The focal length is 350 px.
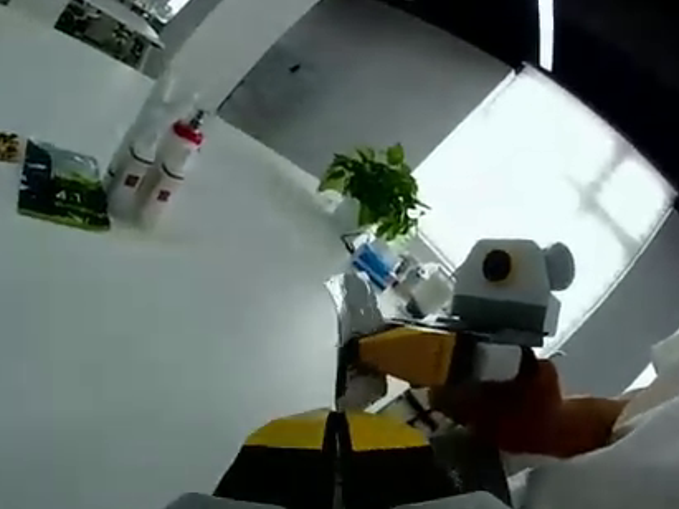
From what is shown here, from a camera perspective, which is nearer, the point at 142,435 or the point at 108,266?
the point at 142,435

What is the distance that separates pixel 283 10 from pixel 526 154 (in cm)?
225.6

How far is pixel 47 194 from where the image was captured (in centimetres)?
27.0

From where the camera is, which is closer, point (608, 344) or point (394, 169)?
point (394, 169)

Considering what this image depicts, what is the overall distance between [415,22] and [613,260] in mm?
2681

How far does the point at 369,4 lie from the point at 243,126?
1.86 metres

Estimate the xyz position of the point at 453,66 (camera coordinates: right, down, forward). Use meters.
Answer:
(0.979, -1.592, 2.559)

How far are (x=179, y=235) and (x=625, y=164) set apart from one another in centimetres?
288.4

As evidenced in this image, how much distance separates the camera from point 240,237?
0.59m

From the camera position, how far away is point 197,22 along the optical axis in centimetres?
208.7

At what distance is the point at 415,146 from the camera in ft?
8.58

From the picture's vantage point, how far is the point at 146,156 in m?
0.34

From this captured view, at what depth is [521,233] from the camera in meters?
2.25

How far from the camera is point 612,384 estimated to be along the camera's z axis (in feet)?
5.80

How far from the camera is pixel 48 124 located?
340 mm

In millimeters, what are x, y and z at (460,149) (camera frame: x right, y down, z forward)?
(940, -811, 2519)

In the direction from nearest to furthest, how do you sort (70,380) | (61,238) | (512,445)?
1. (70,380)
2. (512,445)
3. (61,238)

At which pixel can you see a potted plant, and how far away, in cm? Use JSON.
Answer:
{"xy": [372, 185], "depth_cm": 118.9}
